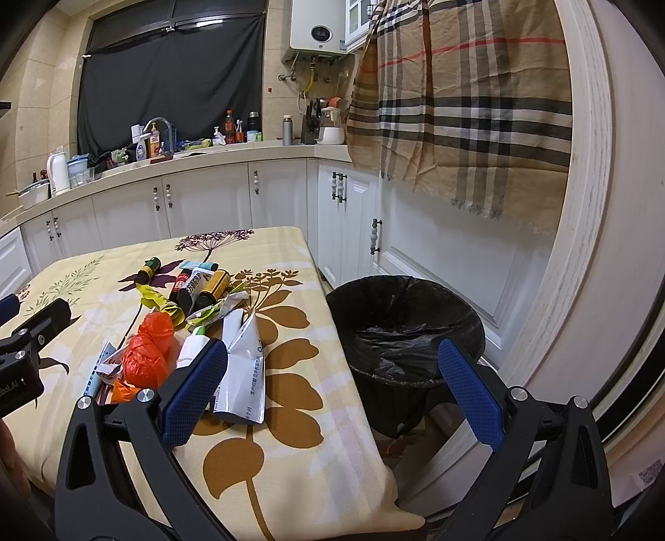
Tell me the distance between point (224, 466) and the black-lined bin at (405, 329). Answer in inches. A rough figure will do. I get 17 in.
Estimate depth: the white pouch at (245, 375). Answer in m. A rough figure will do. About 0.17 m from the camera.
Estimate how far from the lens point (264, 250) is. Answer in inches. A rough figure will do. Maybe 17 in.
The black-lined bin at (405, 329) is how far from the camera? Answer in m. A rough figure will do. 0.50 m.
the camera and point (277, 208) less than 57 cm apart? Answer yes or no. No.
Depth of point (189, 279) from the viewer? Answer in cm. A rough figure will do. Somewhere near 27 cm.
